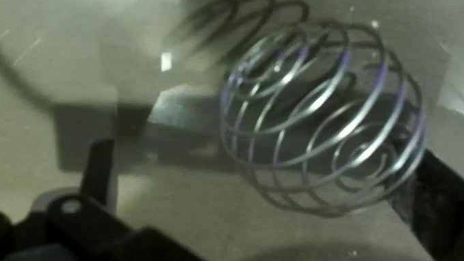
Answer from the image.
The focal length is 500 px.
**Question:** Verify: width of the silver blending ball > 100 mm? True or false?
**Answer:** False.

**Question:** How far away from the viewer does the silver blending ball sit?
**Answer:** 164 mm.

